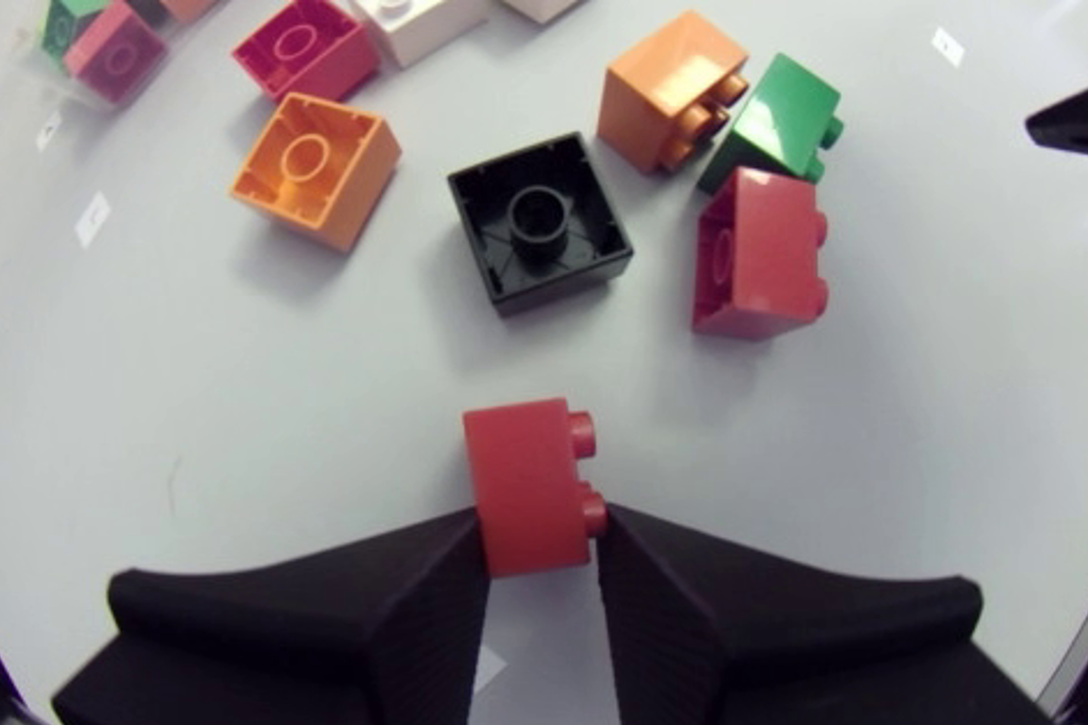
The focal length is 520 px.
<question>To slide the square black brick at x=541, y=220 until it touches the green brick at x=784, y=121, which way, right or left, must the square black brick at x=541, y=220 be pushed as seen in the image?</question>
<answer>right</answer>
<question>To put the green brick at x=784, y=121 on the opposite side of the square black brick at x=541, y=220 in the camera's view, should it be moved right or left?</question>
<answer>left</answer>
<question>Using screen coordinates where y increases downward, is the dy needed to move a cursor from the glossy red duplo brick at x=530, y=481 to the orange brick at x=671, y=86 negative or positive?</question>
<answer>negative</answer>
